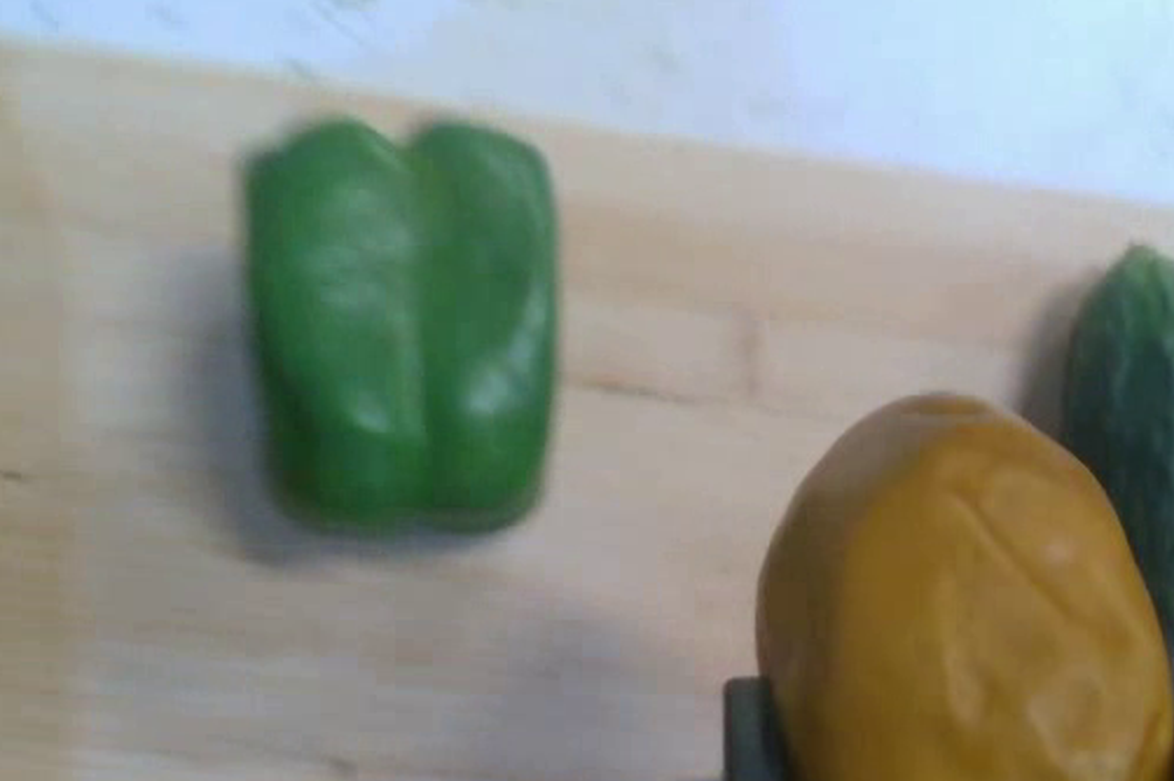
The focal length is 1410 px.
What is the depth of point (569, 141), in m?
0.36
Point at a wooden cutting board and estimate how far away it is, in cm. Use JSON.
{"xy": [157, 721], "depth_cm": 31.0}
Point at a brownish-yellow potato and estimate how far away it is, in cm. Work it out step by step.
Position in the image: (969, 672)
Edges: (771, 683), (1171, 674)
Size in the image = sqrt((1171 - 771)^2 + (683 - 674)^2) = 400 px
Physical size: about 4.5 cm
Depth = focal length * physical size / size in the image = 1410 * 4.5 / 400 = 15.9 cm
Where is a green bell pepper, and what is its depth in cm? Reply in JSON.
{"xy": [410, 323], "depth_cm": 28.3}
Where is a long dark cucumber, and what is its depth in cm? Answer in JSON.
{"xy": [1163, 482], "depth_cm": 31.7}
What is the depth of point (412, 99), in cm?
35.5
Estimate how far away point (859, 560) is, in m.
0.16
